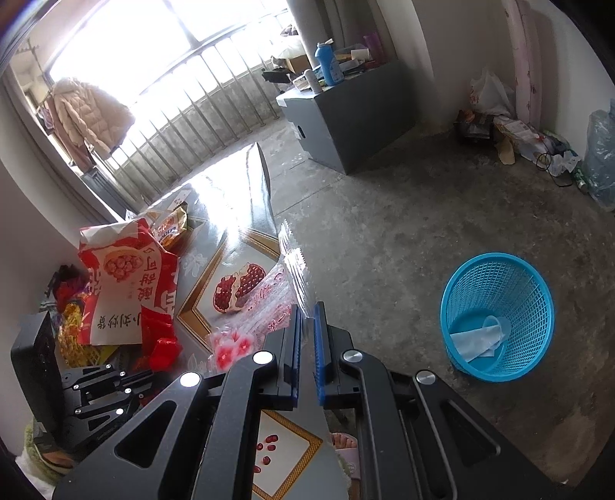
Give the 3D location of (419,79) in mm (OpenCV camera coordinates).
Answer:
(577, -887, 849)

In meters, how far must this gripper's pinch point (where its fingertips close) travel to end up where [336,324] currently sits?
0.57

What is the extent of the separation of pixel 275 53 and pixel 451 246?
59.50 inches

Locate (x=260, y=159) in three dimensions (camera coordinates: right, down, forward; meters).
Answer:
(-0.078, -0.164, 0.384)

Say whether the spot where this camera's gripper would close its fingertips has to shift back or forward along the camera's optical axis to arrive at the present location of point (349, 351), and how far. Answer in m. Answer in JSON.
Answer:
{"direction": "back", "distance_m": 0.048}

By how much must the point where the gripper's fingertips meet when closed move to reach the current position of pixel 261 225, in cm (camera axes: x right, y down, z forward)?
(-5.2, -7.0, 14.1)

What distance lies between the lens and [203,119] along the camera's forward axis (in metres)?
1.86

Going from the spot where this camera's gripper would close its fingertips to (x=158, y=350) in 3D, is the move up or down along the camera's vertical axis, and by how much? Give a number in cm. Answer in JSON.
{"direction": "down", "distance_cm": 5.7}

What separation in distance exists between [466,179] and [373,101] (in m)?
0.53

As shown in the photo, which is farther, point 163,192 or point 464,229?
point 163,192

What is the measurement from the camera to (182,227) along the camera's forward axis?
0.33m

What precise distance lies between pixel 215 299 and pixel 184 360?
0.240 ft

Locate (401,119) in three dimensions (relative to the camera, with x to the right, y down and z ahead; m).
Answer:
(0.497, -0.694, 1.007)

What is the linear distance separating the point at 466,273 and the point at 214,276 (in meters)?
0.45

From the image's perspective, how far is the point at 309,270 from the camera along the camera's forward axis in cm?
82.5

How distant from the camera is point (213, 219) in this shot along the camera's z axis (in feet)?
1.06

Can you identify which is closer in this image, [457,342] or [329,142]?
[457,342]

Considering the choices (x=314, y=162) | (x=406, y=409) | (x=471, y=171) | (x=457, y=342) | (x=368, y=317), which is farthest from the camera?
(x=314, y=162)

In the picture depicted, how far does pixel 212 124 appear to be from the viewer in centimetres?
192.3

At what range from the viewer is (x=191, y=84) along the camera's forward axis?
155.9 cm

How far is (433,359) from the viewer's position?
19.49 inches

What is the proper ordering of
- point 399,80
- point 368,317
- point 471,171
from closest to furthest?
point 368,317
point 471,171
point 399,80

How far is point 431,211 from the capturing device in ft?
2.45

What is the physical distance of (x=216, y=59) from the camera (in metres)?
1.46

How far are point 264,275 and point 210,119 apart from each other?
7.518 ft

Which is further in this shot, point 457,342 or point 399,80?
point 399,80

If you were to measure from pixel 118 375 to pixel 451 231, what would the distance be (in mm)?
863
